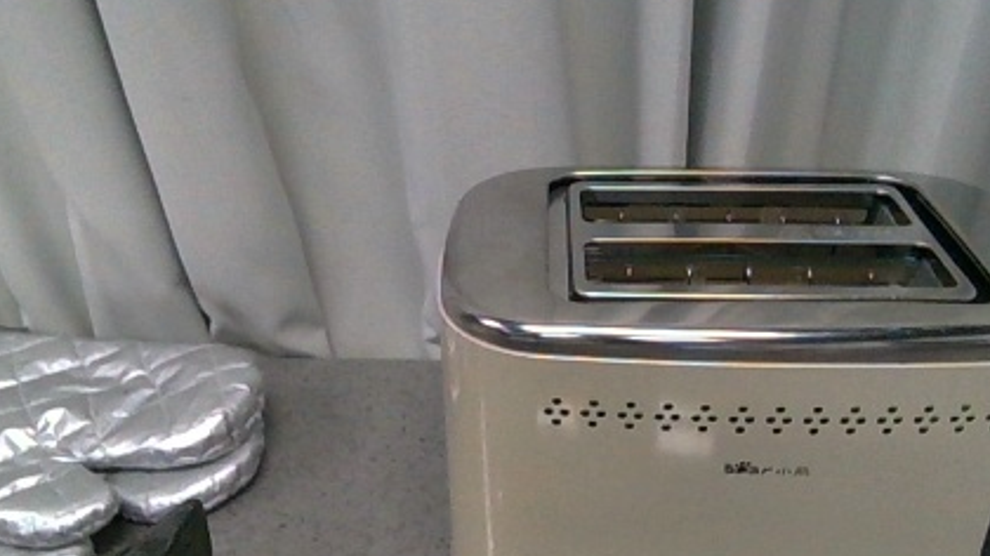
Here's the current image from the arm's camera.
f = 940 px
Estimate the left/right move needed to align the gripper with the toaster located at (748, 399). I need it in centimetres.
7.9 to the right
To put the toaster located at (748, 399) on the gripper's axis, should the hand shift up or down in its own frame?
down
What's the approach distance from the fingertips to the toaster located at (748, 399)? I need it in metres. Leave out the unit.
0.197
